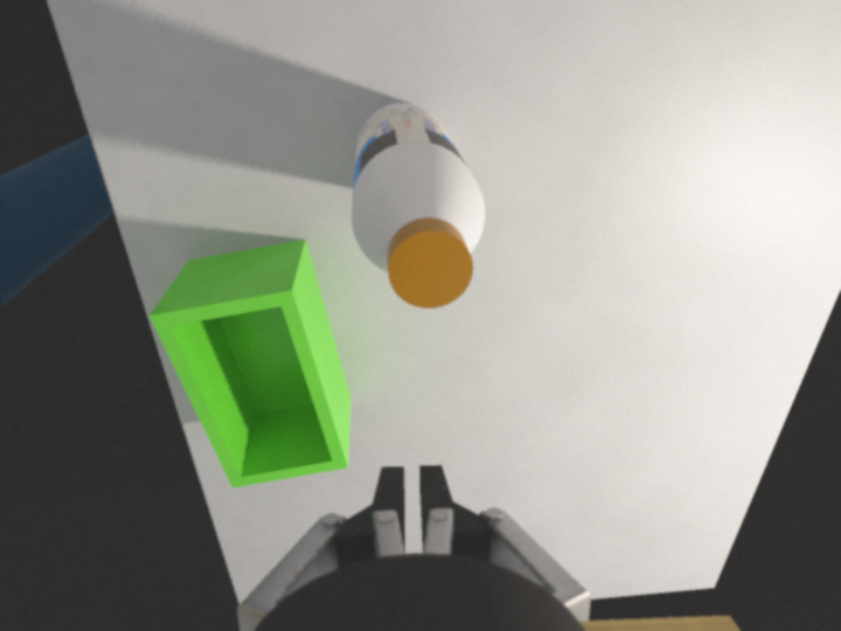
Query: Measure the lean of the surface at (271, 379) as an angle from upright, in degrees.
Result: 90
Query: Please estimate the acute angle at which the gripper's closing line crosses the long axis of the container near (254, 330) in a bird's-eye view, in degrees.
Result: 82
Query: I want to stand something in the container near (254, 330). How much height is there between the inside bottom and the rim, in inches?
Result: 2.6
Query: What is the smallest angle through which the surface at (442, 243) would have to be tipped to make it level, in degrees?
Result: 0
